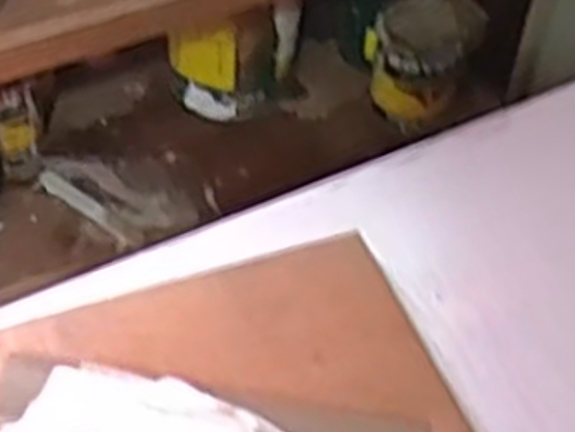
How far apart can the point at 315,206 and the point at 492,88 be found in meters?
0.83

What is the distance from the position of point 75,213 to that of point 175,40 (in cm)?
26.5

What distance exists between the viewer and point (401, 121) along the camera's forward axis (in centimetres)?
147.6

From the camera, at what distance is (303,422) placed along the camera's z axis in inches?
23.33

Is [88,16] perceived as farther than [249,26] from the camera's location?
No

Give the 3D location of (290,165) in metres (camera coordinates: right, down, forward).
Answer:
(0.004, -0.064, 1.448)

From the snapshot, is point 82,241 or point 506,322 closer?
point 506,322

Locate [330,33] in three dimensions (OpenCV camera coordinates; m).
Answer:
(0.058, -0.247, 1.563)

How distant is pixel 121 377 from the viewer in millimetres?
604

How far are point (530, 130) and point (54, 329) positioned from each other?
1.206 feet

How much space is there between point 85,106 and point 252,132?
222 mm

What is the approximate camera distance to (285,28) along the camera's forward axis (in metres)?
1.41

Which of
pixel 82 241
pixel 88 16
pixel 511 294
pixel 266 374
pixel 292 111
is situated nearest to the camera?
pixel 266 374

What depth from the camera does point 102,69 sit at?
4.946 ft

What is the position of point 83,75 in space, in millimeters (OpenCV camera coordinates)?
(-269, -187, 1497)

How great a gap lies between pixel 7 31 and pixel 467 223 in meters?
0.50

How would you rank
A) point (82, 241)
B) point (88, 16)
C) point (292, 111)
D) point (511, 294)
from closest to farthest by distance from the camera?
1. point (511, 294)
2. point (88, 16)
3. point (82, 241)
4. point (292, 111)

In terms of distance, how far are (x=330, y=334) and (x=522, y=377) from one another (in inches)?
4.38

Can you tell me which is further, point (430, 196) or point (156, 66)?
point (156, 66)

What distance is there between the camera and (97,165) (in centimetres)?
141.5

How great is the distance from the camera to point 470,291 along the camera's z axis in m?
0.71

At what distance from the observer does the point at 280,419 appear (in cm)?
59.2

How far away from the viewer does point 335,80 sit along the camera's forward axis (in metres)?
1.54
